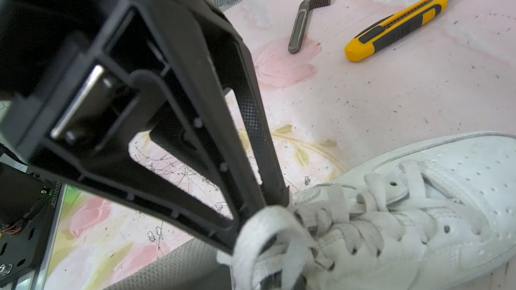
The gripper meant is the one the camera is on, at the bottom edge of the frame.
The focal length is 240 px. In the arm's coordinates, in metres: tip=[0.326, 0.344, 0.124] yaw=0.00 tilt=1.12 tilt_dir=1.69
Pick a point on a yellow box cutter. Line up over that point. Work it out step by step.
Yellow box cutter: at (393, 27)
Going straight down, the gripper lands at: (280, 284)
Gap right in the image ≈ 0.122 m
Gap up in the image ≈ 0.271 m
Image right, in the arm's axes = (cos(yaw), sin(yaw)) = (cos(0.00), sin(0.00)) = (1.000, 0.000)
Image up, in the arm's axes = (-sin(yaw), cos(yaw)) = (0.000, 1.000)
Move = gap right × image right + gap up × image up = 0.122 × (1.000, 0.000) + 0.271 × (0.000, 1.000) = (0.122, 0.271) m
New position = tip + move = (0.326, 0.344) + (0.122, 0.271) = (0.448, 0.615) m
Distance to move = √(0.122² + 0.271²) = 0.297 m
Lined up before moving (within 0.02 m)? 0.297 ≥ 0.02, so no
